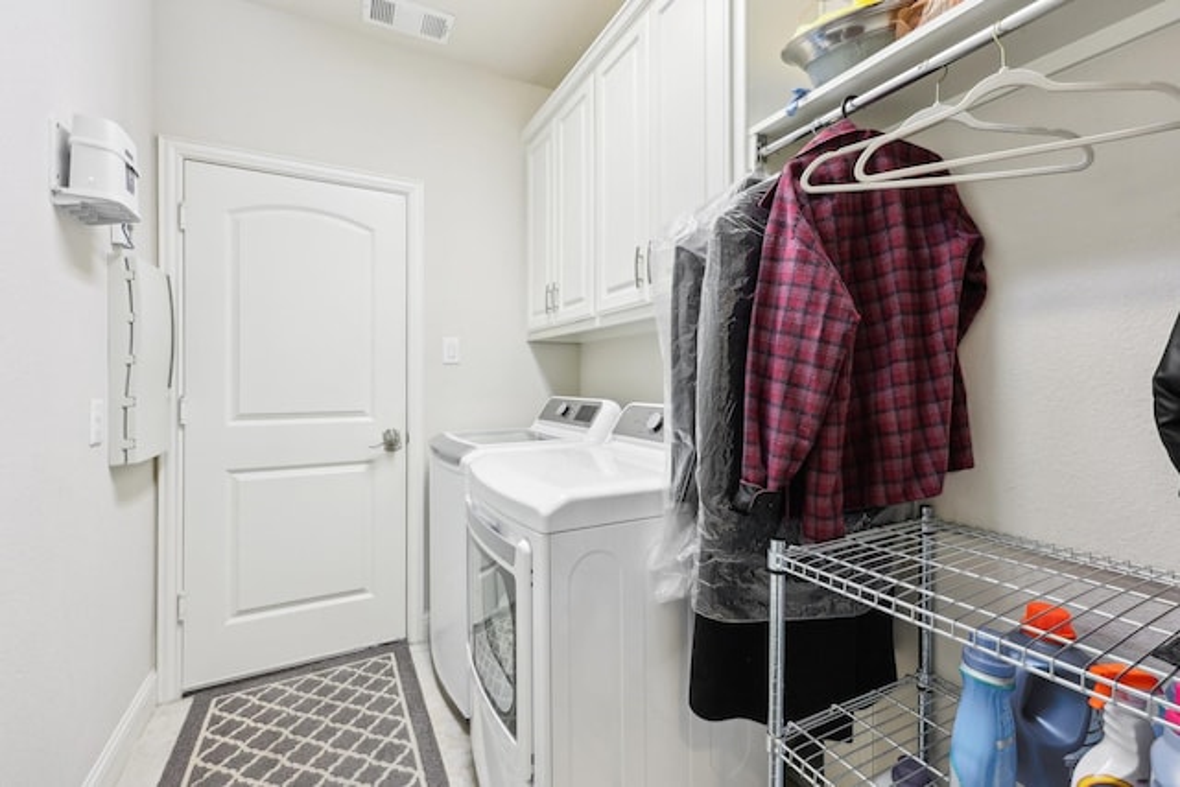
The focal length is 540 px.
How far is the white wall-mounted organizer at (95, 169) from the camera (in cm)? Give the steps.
Edge pixels: (93, 116), (93, 225)
Physical size ~ 27.6 cm
Size in the image = 225 - 116 = 109 px
Distance from the camera = focal length * physical size / size in the image = 540 * 27.6 / 109 = 136.7 cm
